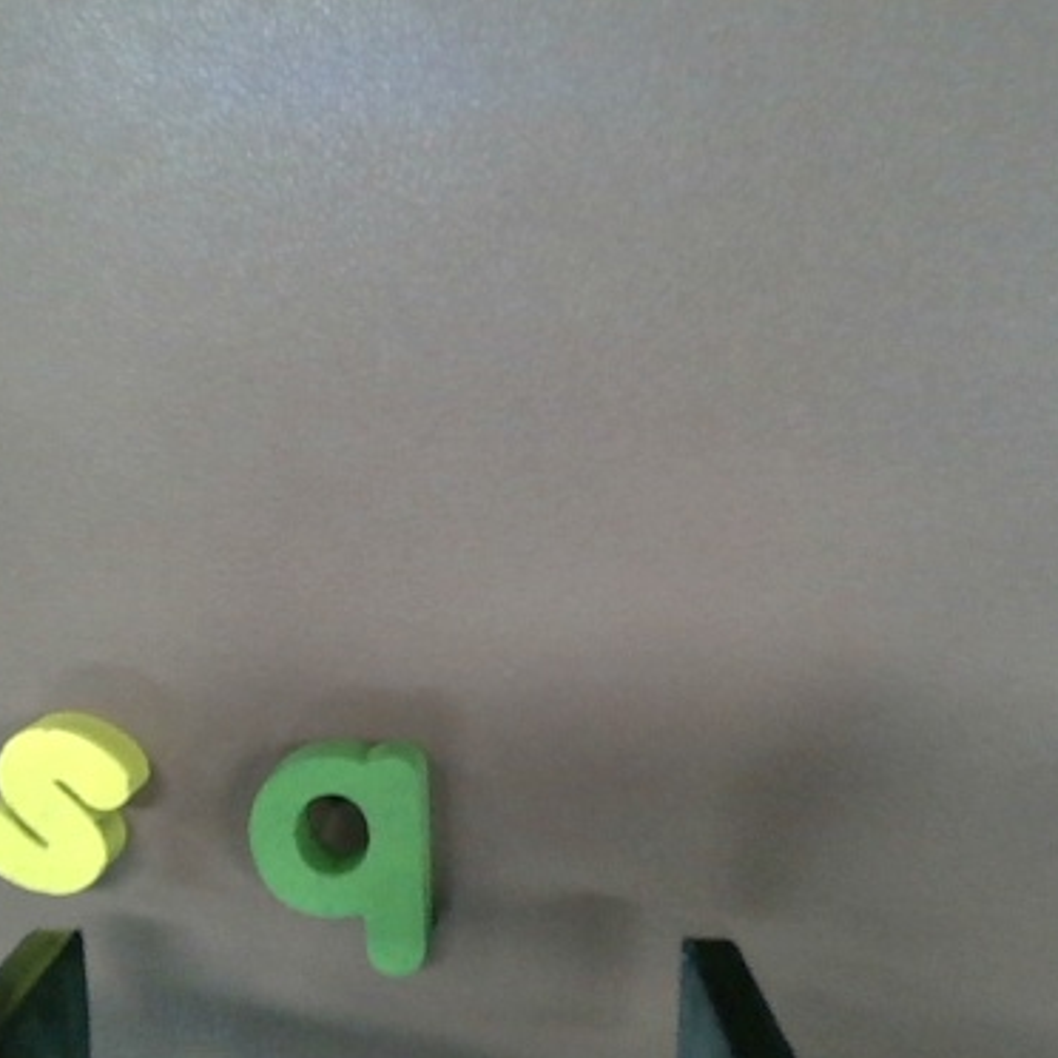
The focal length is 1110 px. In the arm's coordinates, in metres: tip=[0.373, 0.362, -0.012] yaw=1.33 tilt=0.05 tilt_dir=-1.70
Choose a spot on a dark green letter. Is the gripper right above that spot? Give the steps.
Dark green letter: pixel (351, 846)
Where the gripper would land: (392, 971)
Error right in the picture ≈ -0.006 m
Error up in the picture ≈ 0.020 m
Picture right, in the arm's axes = (cos(yaw), sin(yaw)) = (cos(1.33), sin(1.33)) = (0.238, 0.971)
Picture up, in the arm's axes = (-sin(yaw), cos(yaw)) = (-0.971, 0.238)
Move = error right × picture right + error up × picture up = -0.006 × (0.238, 0.971) + 0.020 × (-0.971, 0.238) = (-0.021, -0.001) m
New position = tip + move = (0.373, 0.362) + (-0.021, -0.001) = (0.352, 0.361) m
Distance to move = √((-0.021)² + (-0.001)²) = 0.021 m
Lined up (within 0.02 m)? 0.021 ≥ 0.02, so no
